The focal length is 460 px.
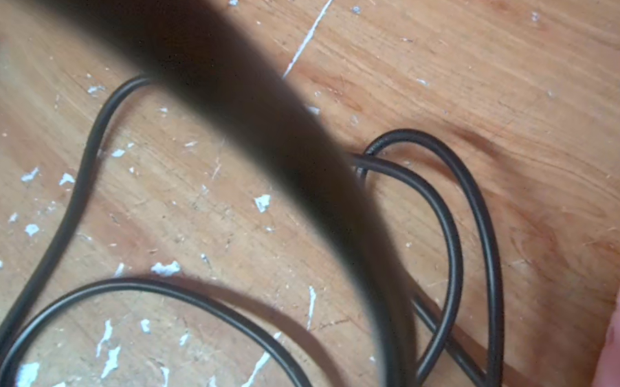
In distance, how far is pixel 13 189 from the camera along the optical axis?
0.766 ft

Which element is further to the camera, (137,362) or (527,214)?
(137,362)

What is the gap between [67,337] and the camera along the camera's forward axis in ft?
0.674

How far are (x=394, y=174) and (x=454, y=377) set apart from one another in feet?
0.238

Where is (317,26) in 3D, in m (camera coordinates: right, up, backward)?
(0.005, 0.076, -0.220)

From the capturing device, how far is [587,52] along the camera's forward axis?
0.181 m

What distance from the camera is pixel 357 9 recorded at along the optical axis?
217 mm

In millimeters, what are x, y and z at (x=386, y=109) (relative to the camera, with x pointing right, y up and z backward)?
(34, 35, -198)

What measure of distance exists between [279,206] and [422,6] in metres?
0.110

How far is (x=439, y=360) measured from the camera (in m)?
0.164

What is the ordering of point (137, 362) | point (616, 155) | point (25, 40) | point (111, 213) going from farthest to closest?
point (25, 40)
point (111, 213)
point (137, 362)
point (616, 155)

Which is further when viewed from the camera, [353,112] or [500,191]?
[353,112]

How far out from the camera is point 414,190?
185 millimetres

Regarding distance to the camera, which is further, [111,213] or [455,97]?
[111,213]

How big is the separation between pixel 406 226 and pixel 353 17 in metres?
0.099

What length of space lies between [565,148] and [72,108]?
0.224 m

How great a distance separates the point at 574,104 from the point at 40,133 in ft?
0.794

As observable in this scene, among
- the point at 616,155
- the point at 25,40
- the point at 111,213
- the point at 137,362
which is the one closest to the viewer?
the point at 616,155

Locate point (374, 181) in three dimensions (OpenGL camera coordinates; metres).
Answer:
(0.028, 0.005, -0.191)

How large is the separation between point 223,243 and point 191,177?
0.108 ft

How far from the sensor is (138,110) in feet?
0.755

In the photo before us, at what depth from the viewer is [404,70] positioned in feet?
0.660

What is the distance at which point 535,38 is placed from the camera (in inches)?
7.46
